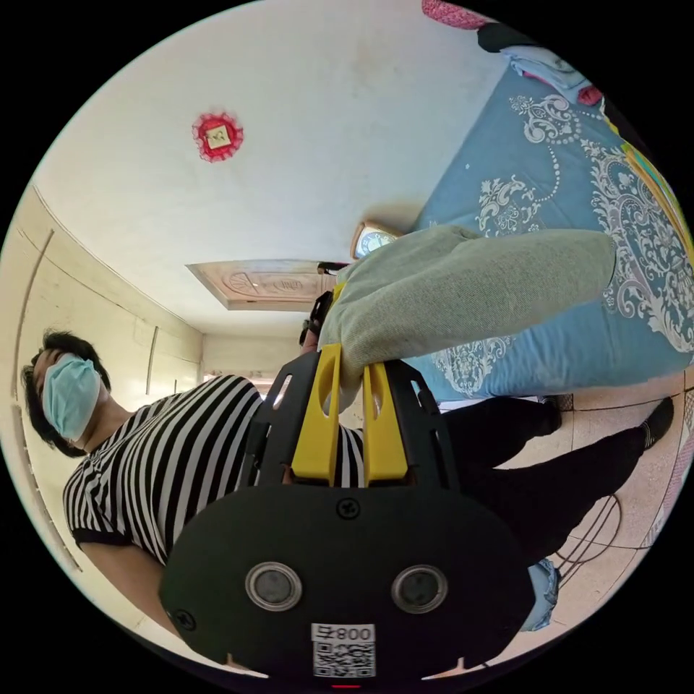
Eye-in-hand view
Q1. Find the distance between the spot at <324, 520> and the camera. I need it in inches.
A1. 1.6in

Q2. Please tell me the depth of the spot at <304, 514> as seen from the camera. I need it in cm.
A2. 4.2cm

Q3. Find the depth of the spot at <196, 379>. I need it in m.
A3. 2.367m

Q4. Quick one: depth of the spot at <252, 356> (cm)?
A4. 241.5cm

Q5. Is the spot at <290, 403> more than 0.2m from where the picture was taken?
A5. no

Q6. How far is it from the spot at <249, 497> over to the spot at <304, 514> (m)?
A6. 0.017m

